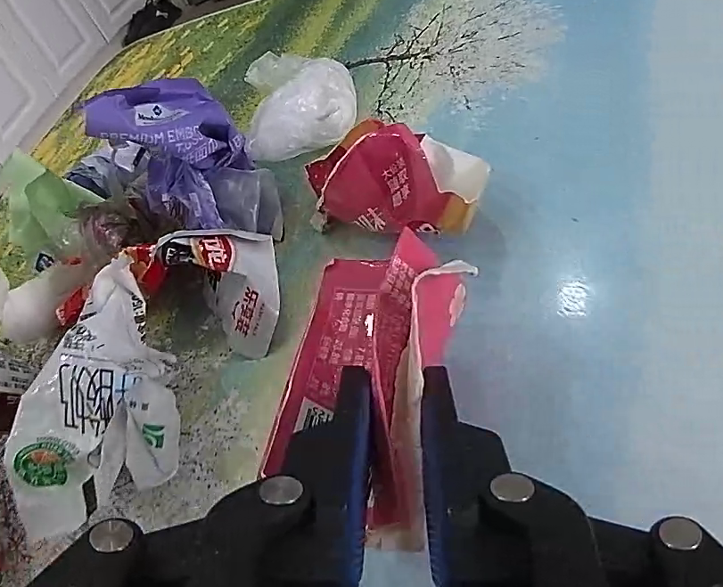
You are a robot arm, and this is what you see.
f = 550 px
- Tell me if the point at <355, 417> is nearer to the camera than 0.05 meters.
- No.
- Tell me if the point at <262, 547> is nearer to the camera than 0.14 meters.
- Yes.
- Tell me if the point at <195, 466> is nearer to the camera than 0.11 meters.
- No.
